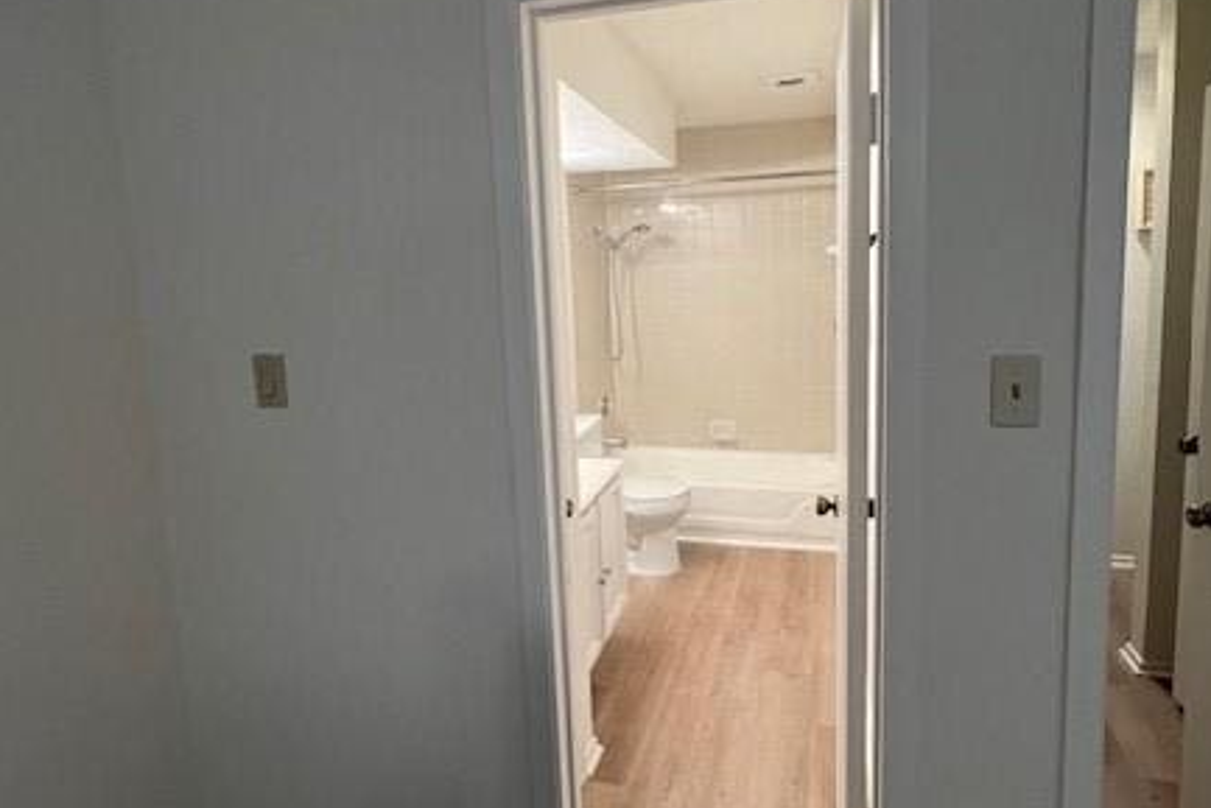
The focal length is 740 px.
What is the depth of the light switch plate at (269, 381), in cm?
148.7
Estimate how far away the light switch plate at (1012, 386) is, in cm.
111.7
